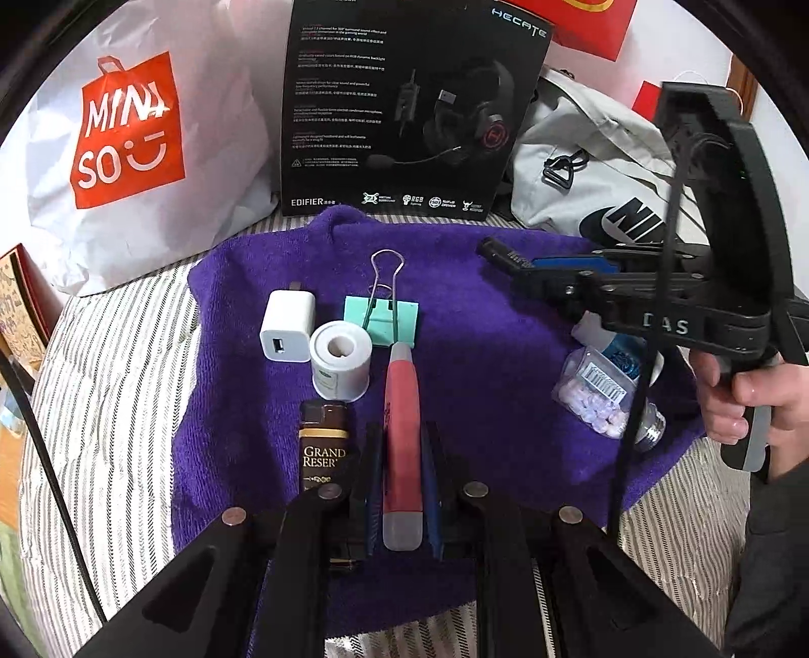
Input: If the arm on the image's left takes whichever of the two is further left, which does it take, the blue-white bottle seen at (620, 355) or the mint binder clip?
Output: the mint binder clip
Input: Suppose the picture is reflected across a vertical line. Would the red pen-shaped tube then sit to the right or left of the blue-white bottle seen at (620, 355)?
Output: right
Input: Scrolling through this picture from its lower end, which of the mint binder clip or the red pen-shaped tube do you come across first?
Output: the red pen-shaped tube
